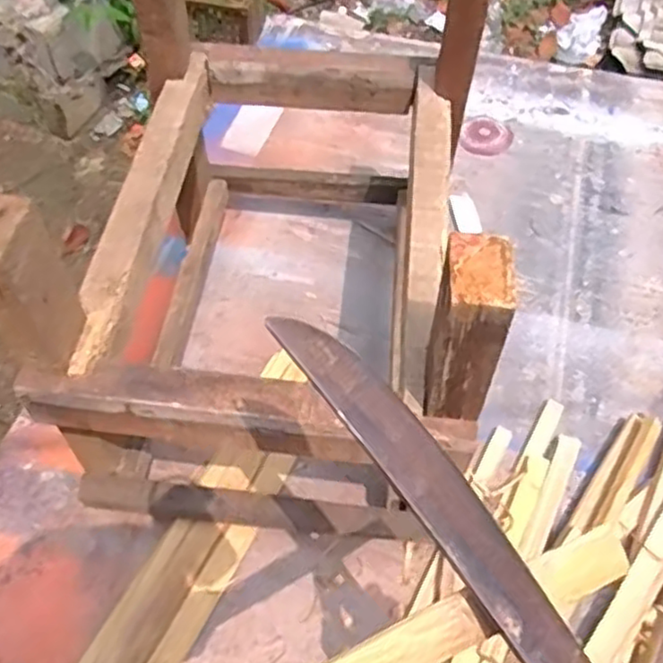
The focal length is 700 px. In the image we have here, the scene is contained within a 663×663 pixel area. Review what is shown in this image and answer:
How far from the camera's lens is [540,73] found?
124.8 centimetres

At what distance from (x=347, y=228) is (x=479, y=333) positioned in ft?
2.029

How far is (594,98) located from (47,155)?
5.315ft

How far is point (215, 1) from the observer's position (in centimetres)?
210.9

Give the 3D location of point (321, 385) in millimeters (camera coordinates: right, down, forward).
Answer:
(-5, 24, 311)

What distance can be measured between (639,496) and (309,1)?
2.188 metres

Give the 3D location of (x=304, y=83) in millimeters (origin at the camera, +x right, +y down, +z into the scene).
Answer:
(-32, -288, 797)

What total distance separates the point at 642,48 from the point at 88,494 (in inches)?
91.46

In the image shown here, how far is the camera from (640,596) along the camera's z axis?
28.17 inches

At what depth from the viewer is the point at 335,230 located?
40.63 inches

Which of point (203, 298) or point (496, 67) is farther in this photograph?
point (496, 67)

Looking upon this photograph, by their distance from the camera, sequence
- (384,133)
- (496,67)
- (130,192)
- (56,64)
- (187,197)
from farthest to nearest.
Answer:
(56,64)
(496,67)
(384,133)
(187,197)
(130,192)

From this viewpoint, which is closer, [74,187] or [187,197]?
[187,197]

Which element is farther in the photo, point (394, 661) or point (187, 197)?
point (187, 197)

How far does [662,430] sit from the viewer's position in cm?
83.7

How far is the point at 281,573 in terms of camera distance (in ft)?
2.453

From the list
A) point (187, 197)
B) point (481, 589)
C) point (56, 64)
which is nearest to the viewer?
point (481, 589)

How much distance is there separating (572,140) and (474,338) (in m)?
0.837

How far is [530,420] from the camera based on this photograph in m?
0.855

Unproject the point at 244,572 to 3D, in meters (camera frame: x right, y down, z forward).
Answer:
(-0.093, 0.255, 0.747)

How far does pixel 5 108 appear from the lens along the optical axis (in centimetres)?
220.9

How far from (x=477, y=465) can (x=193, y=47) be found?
586mm

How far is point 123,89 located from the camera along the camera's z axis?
2.233 m
